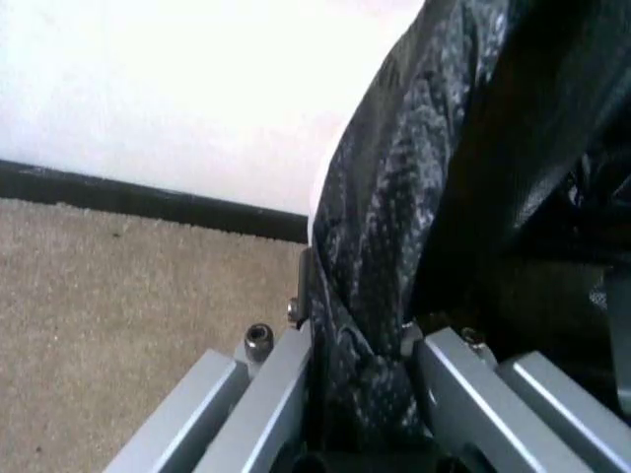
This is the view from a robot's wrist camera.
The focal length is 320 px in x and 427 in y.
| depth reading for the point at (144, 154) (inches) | 16.8 |
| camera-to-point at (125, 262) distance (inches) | 18.0 |
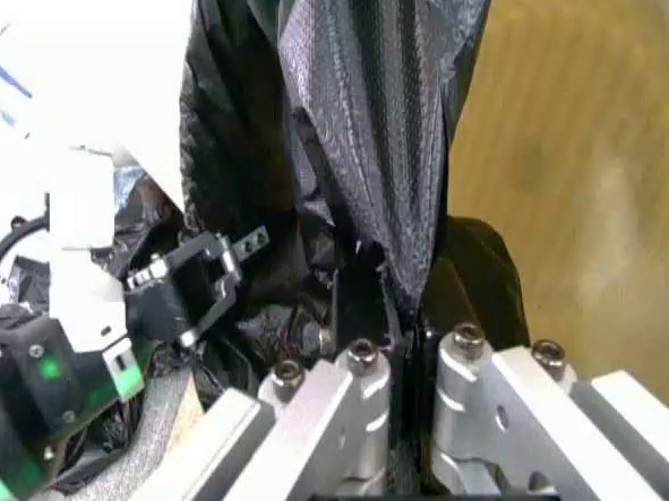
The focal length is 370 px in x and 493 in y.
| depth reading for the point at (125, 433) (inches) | 30.9 |
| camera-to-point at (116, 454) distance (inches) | 30.7 |
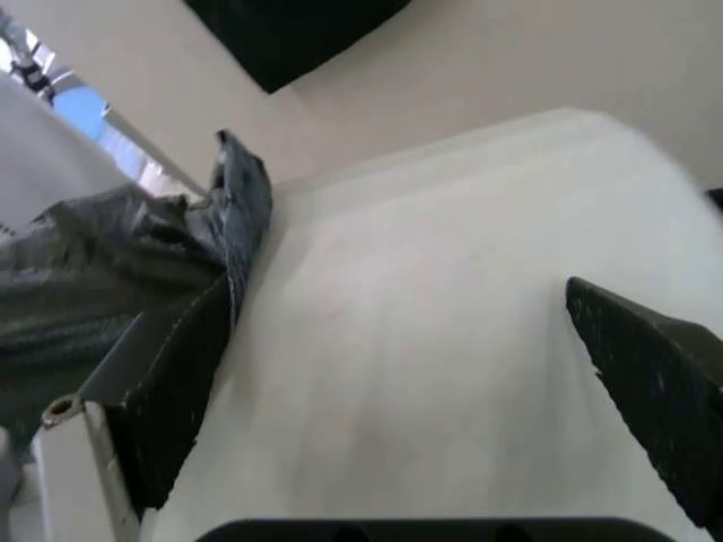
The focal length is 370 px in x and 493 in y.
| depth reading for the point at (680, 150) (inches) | 16.0 |
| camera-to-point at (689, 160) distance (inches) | 16.2 |
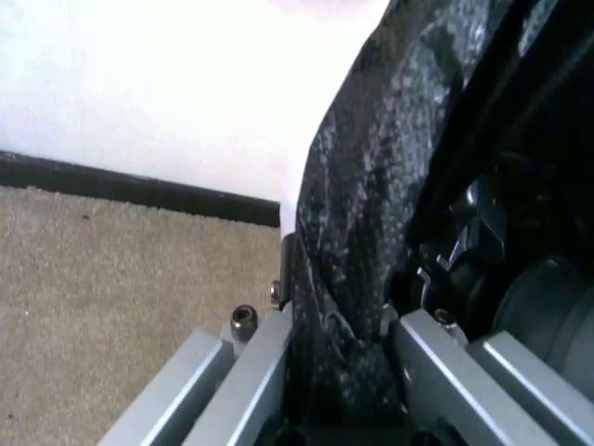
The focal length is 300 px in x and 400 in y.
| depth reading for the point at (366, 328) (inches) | 3.1 |
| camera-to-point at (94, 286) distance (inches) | 17.2 |
